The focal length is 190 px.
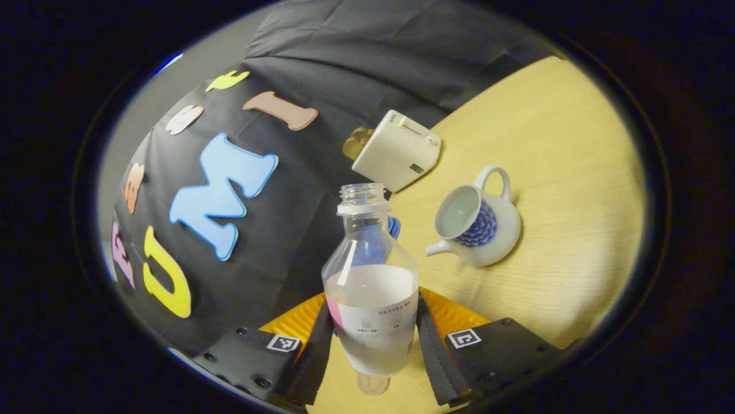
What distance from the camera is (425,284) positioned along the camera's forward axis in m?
0.235

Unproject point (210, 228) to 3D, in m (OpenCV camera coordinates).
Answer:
(-0.489, 0.065, 0.413)

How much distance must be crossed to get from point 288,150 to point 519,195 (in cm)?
62.2

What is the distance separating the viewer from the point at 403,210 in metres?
0.478

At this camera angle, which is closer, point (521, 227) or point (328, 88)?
point (521, 227)

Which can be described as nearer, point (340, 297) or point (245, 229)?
point (340, 297)

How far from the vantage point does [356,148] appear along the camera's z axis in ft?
1.579

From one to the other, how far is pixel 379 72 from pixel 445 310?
2.336 feet

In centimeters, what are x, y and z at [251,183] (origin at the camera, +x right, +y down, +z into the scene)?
(-36.2, -9.5, 48.3)

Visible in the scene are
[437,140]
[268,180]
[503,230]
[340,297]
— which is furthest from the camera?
[268,180]

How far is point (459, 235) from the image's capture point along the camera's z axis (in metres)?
0.131

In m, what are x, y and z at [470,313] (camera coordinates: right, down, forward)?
(0.061, 0.069, 0.080)

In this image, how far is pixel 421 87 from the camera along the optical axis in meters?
0.473

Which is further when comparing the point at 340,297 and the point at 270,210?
the point at 270,210

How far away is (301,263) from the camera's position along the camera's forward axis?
50.0 centimetres

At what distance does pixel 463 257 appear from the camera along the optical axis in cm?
15.5

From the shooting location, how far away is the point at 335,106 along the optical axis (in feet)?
2.103

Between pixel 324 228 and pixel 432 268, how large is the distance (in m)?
0.374

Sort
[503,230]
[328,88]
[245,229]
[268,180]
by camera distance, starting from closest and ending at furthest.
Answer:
[503,230], [245,229], [268,180], [328,88]

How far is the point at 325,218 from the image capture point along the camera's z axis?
54.6 centimetres

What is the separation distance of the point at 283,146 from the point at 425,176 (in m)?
0.470

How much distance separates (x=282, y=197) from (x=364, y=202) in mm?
488

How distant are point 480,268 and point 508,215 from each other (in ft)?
0.244
